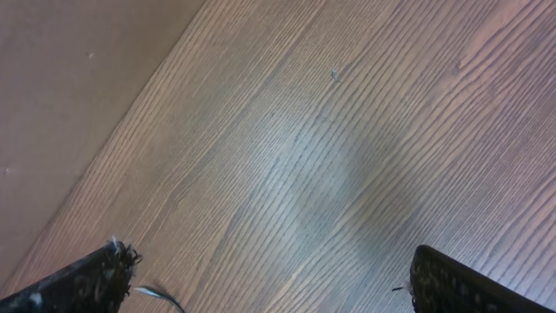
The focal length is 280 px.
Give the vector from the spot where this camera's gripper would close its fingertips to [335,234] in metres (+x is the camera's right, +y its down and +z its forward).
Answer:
(0.084, 0.075, 0.297)

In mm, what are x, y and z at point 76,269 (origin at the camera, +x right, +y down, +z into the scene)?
(-51, 29, 72)

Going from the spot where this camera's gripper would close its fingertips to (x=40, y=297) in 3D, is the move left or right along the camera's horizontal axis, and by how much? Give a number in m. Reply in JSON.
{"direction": "left", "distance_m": 0.050}

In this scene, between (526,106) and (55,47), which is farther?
(526,106)

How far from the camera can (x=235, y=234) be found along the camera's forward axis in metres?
0.421

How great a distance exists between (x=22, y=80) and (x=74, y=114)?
8.5 centimetres

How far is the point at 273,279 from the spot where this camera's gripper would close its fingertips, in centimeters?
34.1

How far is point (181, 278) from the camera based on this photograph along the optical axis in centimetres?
43.3

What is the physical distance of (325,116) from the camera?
0.407 m

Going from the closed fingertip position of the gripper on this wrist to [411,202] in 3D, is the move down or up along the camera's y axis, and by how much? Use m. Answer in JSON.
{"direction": "down", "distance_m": 0.028}

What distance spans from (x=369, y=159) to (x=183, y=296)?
1.135 feet

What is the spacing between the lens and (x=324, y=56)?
0.415 meters

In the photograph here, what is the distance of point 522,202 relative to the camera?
34.8 cm

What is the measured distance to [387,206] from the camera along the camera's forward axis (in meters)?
0.381

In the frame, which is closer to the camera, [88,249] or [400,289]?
[400,289]

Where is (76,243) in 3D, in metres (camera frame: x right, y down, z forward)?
(-0.338, 0.151, 0.476)

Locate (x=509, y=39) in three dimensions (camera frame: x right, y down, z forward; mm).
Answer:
(307, -152, 366)

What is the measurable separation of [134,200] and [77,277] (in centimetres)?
43.2

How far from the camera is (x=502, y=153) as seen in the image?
35.7cm

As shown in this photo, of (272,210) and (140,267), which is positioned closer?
(272,210)

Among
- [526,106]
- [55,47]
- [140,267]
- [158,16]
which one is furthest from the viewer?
[140,267]

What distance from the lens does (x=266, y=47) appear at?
435mm

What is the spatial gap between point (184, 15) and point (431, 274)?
49.2 centimetres

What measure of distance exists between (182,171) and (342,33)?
32.1 cm

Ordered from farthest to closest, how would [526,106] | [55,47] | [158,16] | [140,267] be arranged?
[140,267] > [158,16] > [526,106] > [55,47]

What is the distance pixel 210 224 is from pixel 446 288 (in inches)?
15.30

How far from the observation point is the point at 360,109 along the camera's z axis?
0.398 metres
